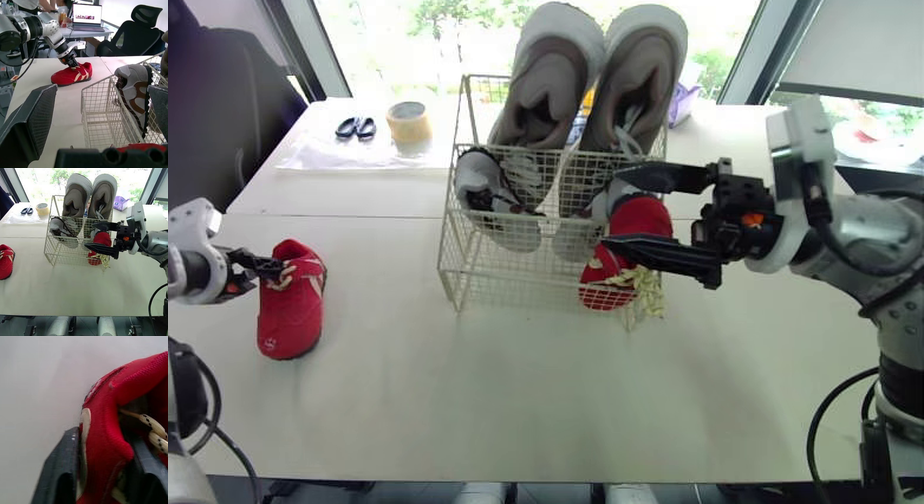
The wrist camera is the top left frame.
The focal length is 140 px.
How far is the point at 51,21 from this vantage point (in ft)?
1.357

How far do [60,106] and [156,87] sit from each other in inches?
14.38

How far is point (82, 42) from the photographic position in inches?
20.91

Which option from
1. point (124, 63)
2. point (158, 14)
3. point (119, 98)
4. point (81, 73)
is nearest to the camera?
point (119, 98)

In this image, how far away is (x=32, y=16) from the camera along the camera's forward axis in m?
0.386

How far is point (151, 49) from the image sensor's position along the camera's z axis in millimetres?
1040

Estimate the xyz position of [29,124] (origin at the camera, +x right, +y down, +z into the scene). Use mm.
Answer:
(-24, 18, 62)

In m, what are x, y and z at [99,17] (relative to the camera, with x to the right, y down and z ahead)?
(0.175, -0.771, 1.589)

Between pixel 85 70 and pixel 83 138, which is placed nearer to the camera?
pixel 83 138

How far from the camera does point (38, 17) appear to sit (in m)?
0.398

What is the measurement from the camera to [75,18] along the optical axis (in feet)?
5.112

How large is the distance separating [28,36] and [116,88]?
0.887 feet

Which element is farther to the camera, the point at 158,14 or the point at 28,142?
the point at 158,14

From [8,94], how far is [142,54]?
1199 millimetres

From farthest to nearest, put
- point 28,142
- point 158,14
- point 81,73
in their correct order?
point 158,14
point 81,73
point 28,142

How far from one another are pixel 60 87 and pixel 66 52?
0.420ft

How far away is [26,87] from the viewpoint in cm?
49.9

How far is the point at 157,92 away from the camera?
0.283 feet

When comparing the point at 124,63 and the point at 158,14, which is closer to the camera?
the point at 124,63

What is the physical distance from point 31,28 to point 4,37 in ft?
0.266

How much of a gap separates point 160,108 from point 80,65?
0.456 m

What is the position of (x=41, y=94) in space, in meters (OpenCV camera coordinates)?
(-0.023, 0.006, 0.077)

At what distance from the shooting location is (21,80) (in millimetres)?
529
